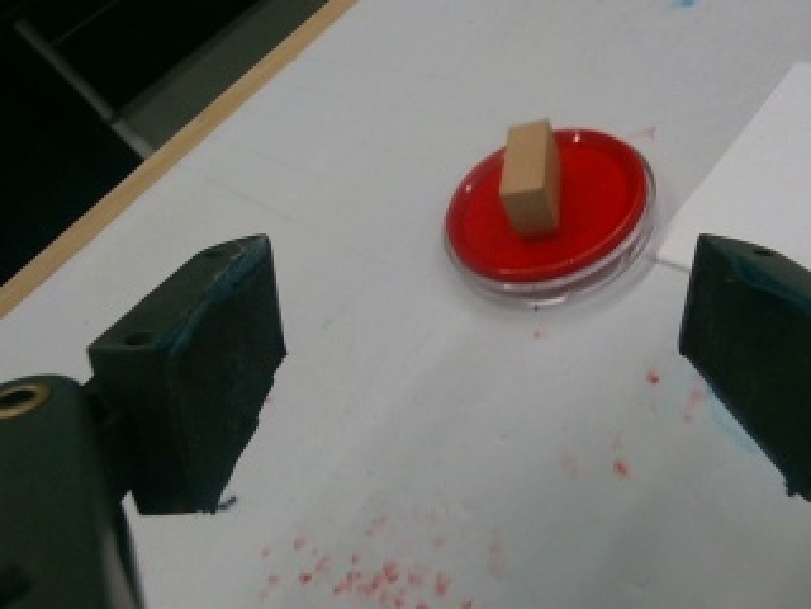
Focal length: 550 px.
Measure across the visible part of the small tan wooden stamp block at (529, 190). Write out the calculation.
True size: about 4.1 cm
Endpoints: (529, 123), (529, 237)
Size in the image = 237 - 123 = 114 px
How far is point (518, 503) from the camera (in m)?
0.156
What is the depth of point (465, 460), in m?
0.170
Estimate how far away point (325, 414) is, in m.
0.201
